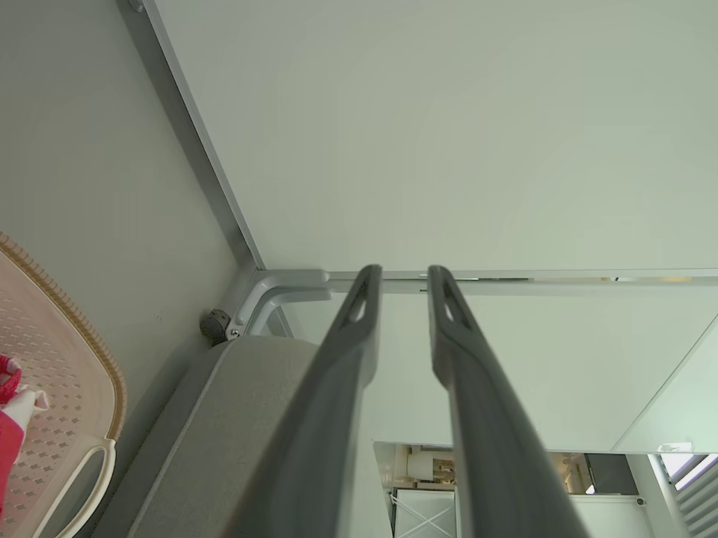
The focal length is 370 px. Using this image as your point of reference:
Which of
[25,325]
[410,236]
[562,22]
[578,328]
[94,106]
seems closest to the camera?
[25,325]

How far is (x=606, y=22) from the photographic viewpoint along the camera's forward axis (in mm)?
476

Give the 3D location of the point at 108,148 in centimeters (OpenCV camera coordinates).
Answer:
(-39.2, -19.0, 59.2)

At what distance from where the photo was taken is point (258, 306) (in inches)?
37.62

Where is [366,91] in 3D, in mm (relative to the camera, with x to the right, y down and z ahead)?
(13, -298, 605)

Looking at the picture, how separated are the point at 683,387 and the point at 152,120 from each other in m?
1.559

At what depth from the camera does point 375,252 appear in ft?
2.810

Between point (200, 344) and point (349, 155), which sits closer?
point (349, 155)

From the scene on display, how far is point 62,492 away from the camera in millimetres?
387

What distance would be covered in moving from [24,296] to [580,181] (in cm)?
81.8

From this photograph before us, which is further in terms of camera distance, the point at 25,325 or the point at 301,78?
the point at 301,78

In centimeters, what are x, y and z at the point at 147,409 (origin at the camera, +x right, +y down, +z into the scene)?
(-37.2, 24.8, 67.9)

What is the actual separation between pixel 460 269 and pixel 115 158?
2.300 feet

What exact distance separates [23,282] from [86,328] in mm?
71

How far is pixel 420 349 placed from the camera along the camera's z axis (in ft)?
3.560

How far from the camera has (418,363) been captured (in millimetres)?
1139

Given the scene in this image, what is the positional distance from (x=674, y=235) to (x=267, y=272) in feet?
3.050

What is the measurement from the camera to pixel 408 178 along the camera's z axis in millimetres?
707

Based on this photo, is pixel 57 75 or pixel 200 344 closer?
pixel 57 75

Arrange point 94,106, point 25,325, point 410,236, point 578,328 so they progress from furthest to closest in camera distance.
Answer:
point 578,328
point 410,236
point 94,106
point 25,325

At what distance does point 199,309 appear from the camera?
2.691 feet

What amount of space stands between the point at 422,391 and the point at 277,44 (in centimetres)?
108.5

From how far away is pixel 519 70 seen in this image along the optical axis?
544 millimetres
